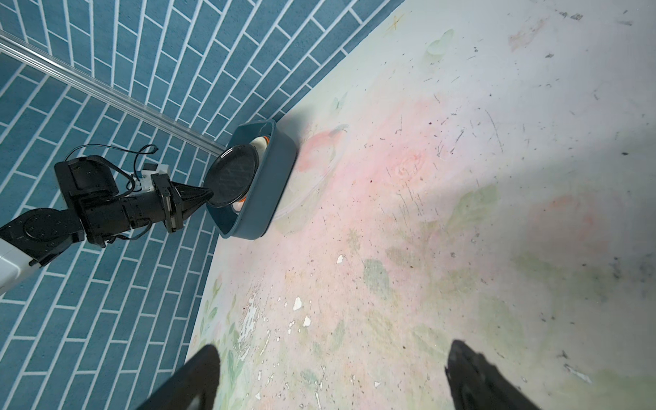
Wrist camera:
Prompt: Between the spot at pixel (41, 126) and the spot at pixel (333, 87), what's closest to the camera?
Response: spot at pixel (333, 87)

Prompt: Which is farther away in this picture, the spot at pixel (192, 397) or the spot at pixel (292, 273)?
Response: spot at pixel (292, 273)

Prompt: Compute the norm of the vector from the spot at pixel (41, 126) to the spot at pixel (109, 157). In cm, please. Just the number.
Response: 13.8

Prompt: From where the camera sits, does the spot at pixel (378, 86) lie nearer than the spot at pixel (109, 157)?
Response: yes

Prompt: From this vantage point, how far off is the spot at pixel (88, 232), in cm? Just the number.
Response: 38.2

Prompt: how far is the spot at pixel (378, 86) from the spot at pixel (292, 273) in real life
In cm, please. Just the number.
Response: 31.4

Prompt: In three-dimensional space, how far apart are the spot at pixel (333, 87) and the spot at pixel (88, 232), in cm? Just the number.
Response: 48.9

